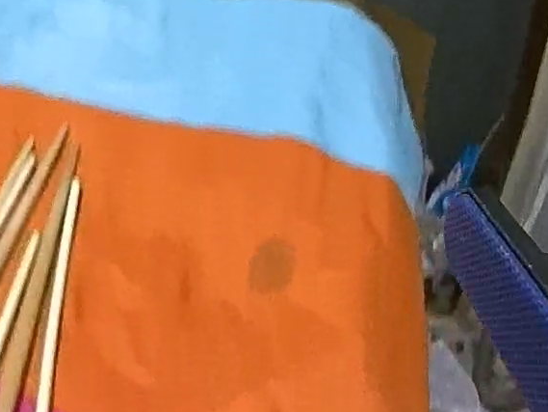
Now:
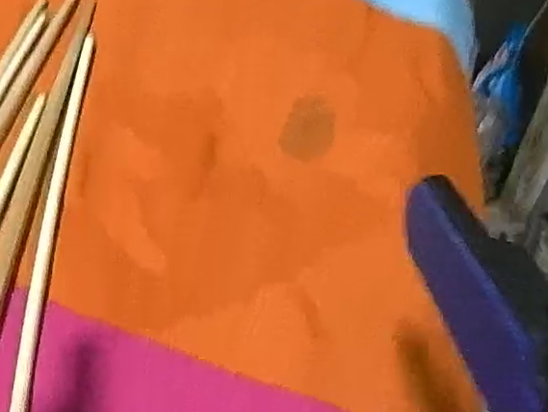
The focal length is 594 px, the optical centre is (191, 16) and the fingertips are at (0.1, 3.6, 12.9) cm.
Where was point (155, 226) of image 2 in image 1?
[142, 349]
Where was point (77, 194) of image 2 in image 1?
[73, 321]
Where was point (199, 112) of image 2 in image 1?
[177, 252]
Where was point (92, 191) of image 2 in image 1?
[86, 319]
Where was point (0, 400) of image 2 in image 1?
out of view
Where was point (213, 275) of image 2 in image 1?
[194, 389]
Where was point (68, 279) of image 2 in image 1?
[70, 391]
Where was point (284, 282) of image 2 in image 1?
[256, 393]
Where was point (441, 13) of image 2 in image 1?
[390, 160]
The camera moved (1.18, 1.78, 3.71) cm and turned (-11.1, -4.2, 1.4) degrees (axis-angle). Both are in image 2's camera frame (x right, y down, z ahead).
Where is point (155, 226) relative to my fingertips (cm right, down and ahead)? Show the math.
Match in image 1: (142, 349)
Lens distortion: too large to triangulate
Estimated depth ≈ 19.3 cm
Right of the camera ≈ -1.2 cm
Down from the camera ≈ 7.1 cm
From the fingertips = (right, down, depth) - fingertips = (-1.2, 7.1, 19.3) - (0.1, 3.6, 12.9) = (-1.3, 3.5, 6.4) cm
If I closed now, would that point be between the fingertips? no
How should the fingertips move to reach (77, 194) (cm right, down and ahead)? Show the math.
Match in image 1: (73, 321)
Lens distortion: too large to triangulate
Estimated depth ≈ 20.6 cm
Right of the camera ≈ -4.1 cm
Down from the camera ≈ 6.4 cm
From the fingertips = (right, down, depth) - fingertips = (-4.1, 6.4, 20.6) - (0.1, 3.6, 12.9) = (-4.2, 2.8, 7.7) cm
If I closed now, would that point be between the fingertips? no
